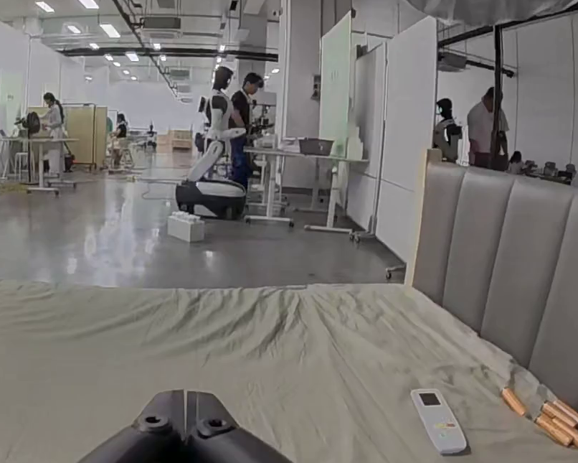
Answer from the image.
In this photo, does the surface at [449, 174] lie less than 1.8 m from the point the shot was taken from? Yes or no? -> Yes
In this photo, does the surface at [120, 232] lie less than 5.9 m from the point the shot was taken from? Yes or no? -> Yes
In this photo, does the surface at [143, 321] lie less than 0.4 m from the point the shot was taken from? Yes or no? -> No
In this photo, does the surface at [255, 241] lie less than 2 m from the point the shot was taken from? Yes or no? -> No
In this photo, does the surface at [46, 131] lie less than 12 m from the point the shot was taken from? Yes or no? -> Yes
